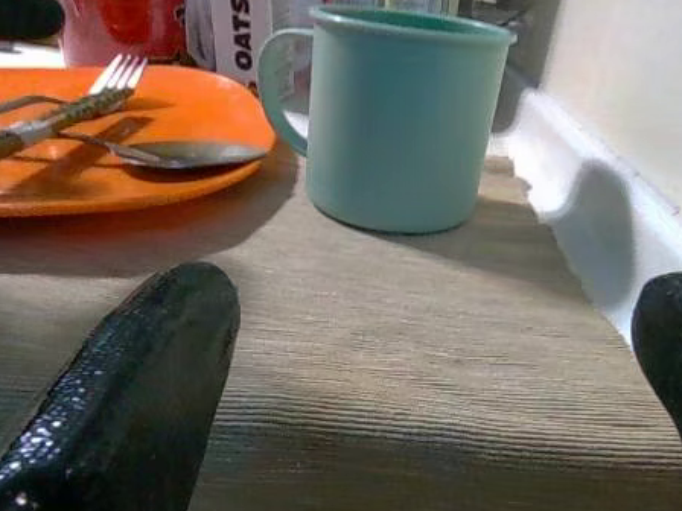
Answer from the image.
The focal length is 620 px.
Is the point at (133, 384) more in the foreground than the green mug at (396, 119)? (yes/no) Yes.
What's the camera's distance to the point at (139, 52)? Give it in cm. 44.9 centimeters.
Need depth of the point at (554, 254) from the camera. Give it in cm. 24.6 centimeters.
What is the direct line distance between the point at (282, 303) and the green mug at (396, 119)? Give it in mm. 85 millimeters.
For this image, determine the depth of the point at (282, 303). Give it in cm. 19.2 centimeters.
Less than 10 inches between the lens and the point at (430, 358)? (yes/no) Yes.
